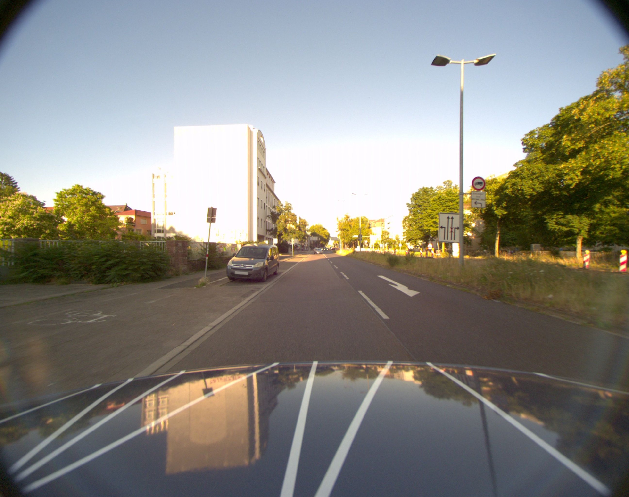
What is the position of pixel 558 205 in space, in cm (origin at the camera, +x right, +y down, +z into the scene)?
(2298, -432, 2094)

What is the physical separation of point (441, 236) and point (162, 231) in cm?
5086

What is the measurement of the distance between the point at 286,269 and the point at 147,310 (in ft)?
39.1

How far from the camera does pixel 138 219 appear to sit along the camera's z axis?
65.0 m

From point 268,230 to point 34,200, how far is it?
4769cm

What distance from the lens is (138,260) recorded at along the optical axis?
8693mm

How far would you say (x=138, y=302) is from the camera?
662 cm

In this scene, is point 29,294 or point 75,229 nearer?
point 29,294

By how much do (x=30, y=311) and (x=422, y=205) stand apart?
5859 centimetres

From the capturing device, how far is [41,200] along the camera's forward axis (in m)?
46.3

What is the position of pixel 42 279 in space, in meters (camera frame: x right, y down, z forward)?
(-10.68, 1.10, 8.63)

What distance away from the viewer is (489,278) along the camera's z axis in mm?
6941

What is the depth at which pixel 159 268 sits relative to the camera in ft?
30.8

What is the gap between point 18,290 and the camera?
777 cm

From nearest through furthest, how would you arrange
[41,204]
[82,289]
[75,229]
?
1. [82,289]
2. [75,229]
3. [41,204]

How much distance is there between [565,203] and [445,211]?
2215cm

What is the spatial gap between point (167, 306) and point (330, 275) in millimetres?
8394

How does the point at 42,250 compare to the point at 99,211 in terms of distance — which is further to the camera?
the point at 99,211

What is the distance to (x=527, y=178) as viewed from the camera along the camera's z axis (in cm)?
1923

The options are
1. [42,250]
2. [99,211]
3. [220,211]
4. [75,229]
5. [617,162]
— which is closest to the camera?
[42,250]

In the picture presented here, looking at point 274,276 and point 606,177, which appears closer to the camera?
point 274,276

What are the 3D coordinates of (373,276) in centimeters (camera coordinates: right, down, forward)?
(319, 138, 1214)

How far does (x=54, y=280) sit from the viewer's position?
8.53m
